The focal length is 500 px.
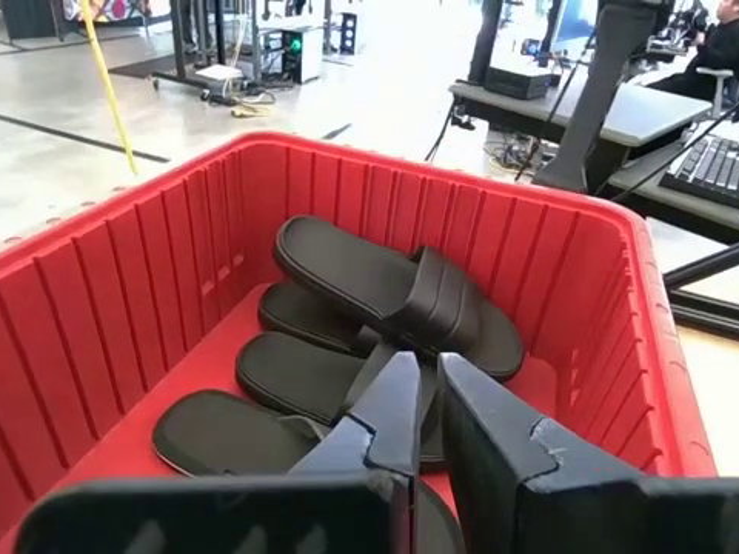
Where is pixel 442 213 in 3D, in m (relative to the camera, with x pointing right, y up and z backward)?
(0.077, 0.067, -0.523)

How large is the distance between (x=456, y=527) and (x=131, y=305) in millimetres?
320

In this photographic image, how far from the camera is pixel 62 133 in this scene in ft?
10.425

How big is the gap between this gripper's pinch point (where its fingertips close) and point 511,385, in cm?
45.2

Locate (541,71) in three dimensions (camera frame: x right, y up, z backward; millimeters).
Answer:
(389, 466, -1118)

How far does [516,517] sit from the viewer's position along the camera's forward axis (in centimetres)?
6.2

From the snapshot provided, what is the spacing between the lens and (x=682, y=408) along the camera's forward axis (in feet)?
0.845

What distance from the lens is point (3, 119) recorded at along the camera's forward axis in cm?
330.6

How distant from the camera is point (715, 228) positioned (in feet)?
2.820

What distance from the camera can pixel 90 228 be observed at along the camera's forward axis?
1.221 ft

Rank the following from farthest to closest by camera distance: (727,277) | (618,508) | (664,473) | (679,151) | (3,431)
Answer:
(679,151) → (727,277) → (3,431) → (664,473) → (618,508)

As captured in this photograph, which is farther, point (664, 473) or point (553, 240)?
point (553, 240)

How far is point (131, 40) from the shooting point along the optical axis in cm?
513.5

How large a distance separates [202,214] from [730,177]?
97.9cm

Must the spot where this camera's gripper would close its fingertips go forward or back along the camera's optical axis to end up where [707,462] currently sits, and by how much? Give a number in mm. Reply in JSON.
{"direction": "forward", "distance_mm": 119}

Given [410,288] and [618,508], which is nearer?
[618,508]

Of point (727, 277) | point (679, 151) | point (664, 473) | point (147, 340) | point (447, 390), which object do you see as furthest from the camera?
point (679, 151)

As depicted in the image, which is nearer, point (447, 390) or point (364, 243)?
point (447, 390)

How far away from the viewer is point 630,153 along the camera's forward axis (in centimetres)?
98.0

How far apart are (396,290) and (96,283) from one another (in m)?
0.262

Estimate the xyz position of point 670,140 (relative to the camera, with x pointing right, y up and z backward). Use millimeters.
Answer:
(682, 309, -1105)

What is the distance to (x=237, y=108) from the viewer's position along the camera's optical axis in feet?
12.452

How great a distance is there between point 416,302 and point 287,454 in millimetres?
172

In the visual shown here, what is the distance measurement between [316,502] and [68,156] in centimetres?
344.9

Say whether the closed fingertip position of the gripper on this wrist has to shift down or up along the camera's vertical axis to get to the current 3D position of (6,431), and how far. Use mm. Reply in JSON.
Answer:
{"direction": "down", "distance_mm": 85}

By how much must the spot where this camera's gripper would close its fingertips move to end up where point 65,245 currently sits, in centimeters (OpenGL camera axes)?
(-22.6, 4.2, -24.4)

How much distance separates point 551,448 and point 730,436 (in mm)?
599
